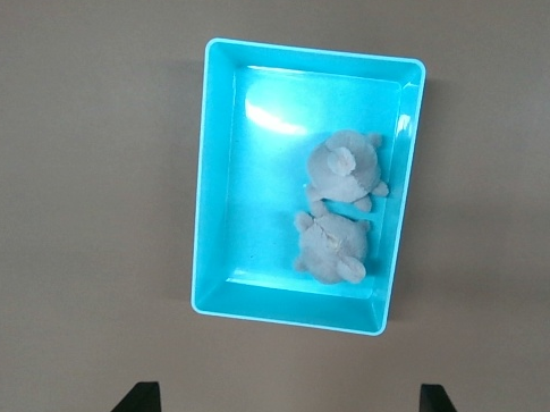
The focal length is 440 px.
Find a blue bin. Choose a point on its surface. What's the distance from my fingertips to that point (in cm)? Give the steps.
Where the fingertips would meet: pixel (290, 409), depth ≈ 16.4 cm
Blue bin: pixel (216, 183), depth ≈ 56.1 cm
Forward = object depth − fingertip depth = 56.1 − 16.4 = 39.7 cm
Right of the fingertips ≈ -11.9 cm
Down from the fingertips ≈ -13.9 cm
Total distance = √(forward² + right² + down²) = √(39.7² + (-11.9)² + (-13.9)²) = 43.7 cm
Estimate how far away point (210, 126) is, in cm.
51.8
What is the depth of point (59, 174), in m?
0.62
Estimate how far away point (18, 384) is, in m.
0.70
